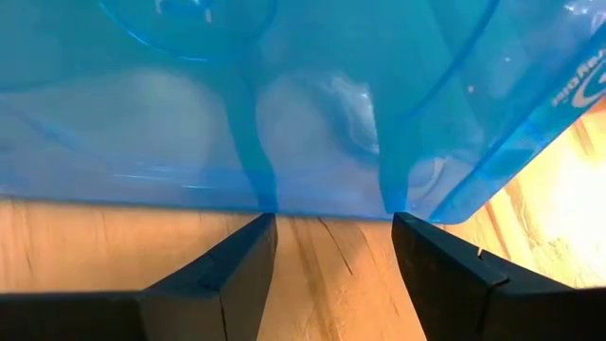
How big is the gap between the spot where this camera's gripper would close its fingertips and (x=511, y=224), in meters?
0.075

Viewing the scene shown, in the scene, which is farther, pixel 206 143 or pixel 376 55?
pixel 206 143

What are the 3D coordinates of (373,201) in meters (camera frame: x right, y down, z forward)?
(0.023, 0.010, 0.107)

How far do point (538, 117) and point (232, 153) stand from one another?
0.272 ft

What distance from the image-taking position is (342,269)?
0.110m

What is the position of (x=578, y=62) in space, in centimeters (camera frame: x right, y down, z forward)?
(5.9, -2.4, 6.6)

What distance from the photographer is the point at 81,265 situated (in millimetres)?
98

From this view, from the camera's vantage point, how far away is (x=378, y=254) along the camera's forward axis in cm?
11.3

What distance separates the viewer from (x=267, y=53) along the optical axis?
6.5cm

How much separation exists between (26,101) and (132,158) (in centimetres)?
2.7

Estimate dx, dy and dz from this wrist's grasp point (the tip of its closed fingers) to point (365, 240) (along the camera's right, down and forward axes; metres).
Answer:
(0.011, 0.007, 0.005)

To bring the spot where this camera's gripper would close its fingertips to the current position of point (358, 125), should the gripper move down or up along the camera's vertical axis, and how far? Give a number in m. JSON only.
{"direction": "up", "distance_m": 0.031}

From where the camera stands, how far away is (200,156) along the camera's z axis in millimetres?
91

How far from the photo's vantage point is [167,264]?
0.101 meters

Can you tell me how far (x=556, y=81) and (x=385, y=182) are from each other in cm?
4.9

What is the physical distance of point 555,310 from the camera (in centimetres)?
4.4

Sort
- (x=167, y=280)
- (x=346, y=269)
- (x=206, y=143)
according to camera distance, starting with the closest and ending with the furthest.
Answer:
1. (x=167, y=280)
2. (x=206, y=143)
3. (x=346, y=269)

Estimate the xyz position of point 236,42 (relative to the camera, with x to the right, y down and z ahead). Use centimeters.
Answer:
(-1.5, -2.7, 6.3)

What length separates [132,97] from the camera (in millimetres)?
75

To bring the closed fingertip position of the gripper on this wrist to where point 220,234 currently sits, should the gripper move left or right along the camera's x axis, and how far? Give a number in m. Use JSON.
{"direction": "left", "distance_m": 0.041}

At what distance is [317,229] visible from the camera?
11.2 cm

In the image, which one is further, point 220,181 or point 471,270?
point 220,181

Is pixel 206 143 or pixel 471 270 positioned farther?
pixel 206 143

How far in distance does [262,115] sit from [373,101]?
0.091ft

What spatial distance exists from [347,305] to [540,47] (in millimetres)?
91

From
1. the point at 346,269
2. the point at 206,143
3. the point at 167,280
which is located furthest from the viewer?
the point at 346,269

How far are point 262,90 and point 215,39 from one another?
15 mm
